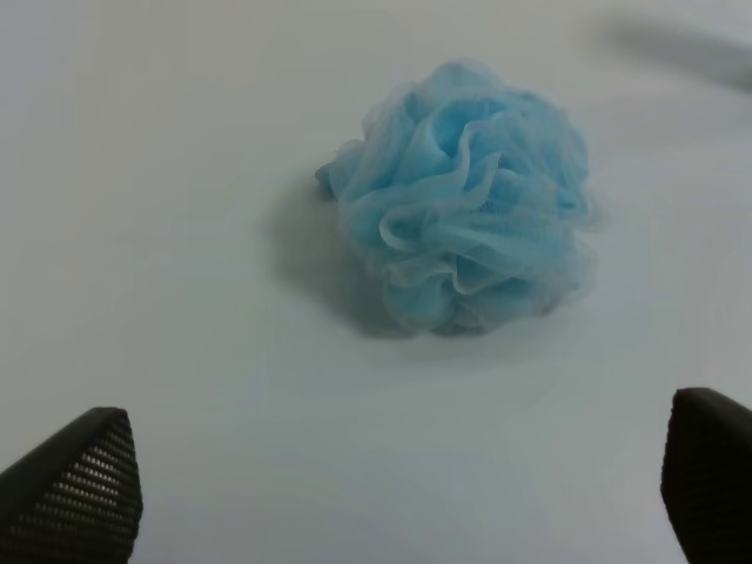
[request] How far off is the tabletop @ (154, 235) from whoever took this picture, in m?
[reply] Approx. 0.452 m.
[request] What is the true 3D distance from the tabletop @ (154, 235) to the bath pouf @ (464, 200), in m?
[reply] Approx. 0.213 m.
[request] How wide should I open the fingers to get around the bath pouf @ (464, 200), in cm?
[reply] Approx. 13.1 cm.
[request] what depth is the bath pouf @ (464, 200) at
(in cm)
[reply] Approx. 34.2 cm.
